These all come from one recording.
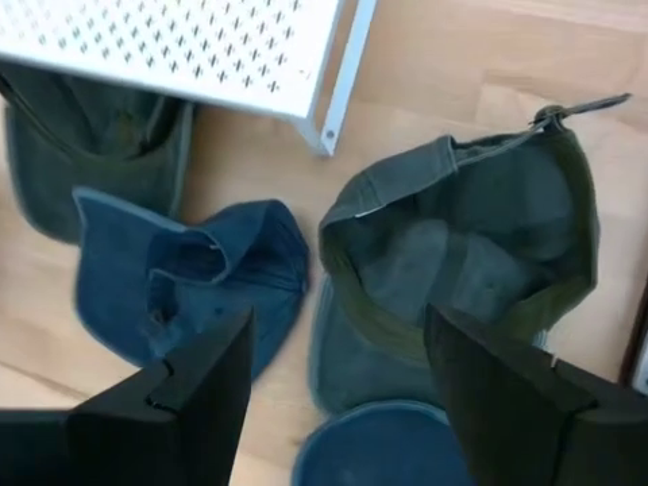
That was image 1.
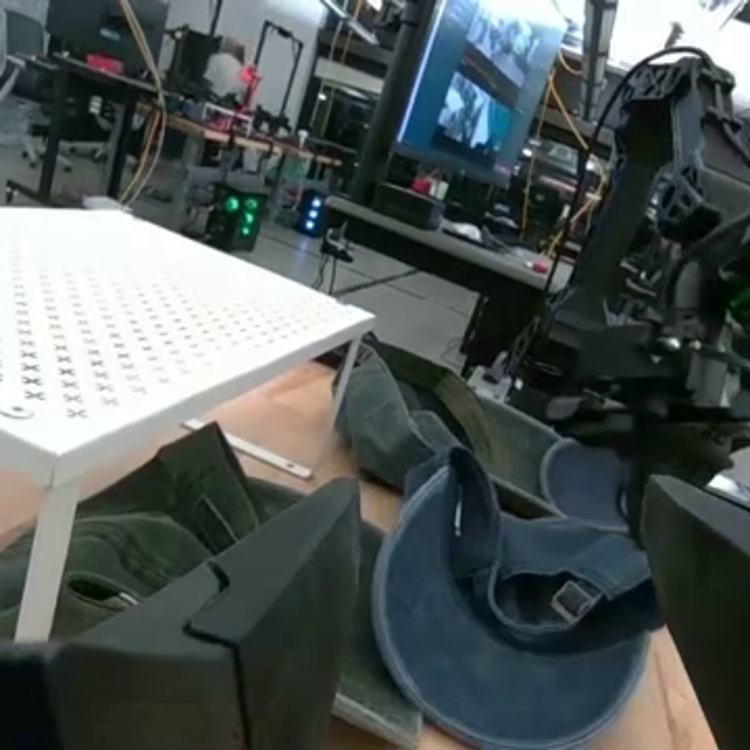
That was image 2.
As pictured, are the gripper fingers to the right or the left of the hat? Left
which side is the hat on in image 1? Left
